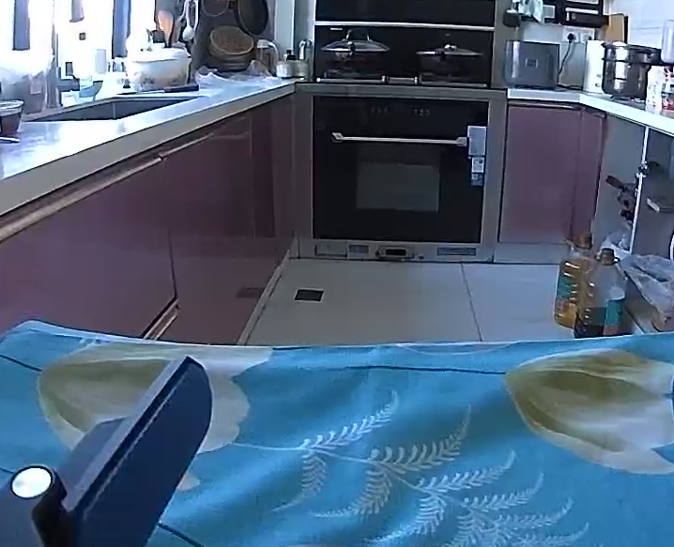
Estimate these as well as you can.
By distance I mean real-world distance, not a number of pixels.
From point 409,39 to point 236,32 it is 0.84 m.
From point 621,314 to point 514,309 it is 0.44 m.
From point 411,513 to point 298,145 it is 2.24 m.
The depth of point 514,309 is 2.09 m.
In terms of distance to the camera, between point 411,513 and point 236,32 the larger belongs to point 236,32.
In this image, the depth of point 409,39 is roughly 2.45 m.
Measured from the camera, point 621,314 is 1.75 m away.
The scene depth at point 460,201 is 2.43 m.
